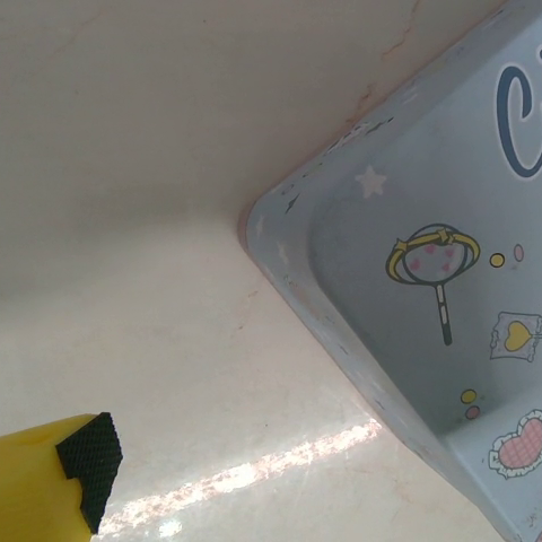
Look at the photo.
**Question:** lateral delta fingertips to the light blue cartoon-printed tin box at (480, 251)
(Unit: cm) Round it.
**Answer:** 3 to the right

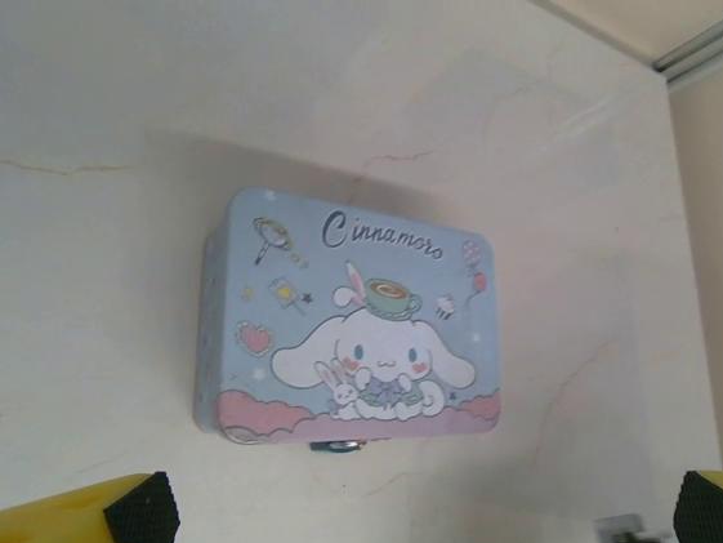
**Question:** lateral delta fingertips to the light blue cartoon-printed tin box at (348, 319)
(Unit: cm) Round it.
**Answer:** 4 to the left

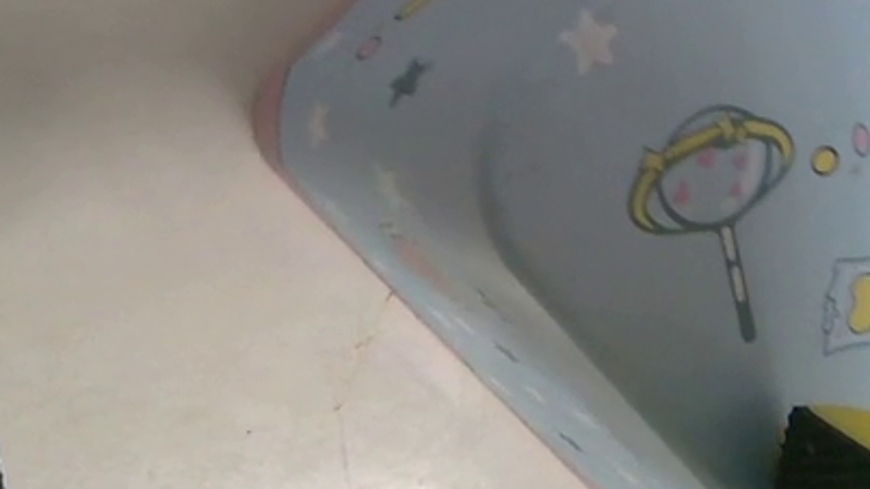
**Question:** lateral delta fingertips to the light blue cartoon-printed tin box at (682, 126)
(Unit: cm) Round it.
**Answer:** 3 to the right

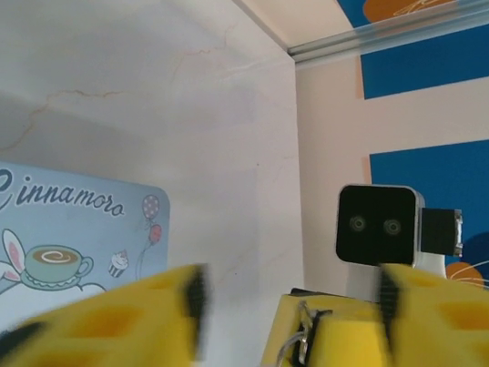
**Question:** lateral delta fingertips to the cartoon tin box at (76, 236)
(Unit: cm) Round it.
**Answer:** 12 to the left

